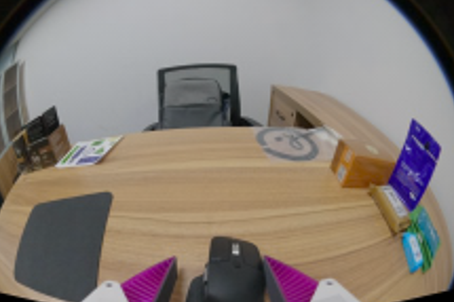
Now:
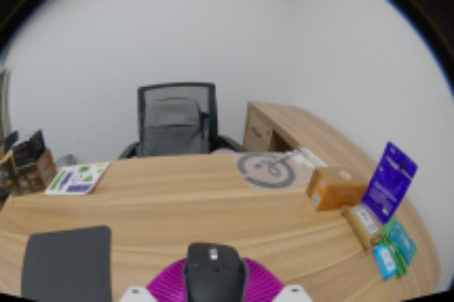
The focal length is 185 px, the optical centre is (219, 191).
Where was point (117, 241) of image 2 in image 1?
[116, 207]
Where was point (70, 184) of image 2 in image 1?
[81, 157]
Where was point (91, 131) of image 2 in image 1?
[113, 117]
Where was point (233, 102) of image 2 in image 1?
[257, 87]
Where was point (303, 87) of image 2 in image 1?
[326, 73]
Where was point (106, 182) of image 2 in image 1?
[117, 153]
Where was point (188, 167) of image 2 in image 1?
[204, 138]
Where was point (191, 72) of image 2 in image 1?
[212, 57]
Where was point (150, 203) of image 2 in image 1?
[158, 170]
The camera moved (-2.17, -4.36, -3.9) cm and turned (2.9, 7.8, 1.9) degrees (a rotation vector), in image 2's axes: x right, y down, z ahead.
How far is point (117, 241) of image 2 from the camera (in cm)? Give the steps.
In image 1: (116, 207)
Lens distortion: too large to triangulate
Depth by eye ≈ 28.1 cm
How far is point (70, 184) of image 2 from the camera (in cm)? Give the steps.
In image 1: (81, 157)
Lens distortion: too large to triangulate
Depth by eye ≈ 38.5 cm
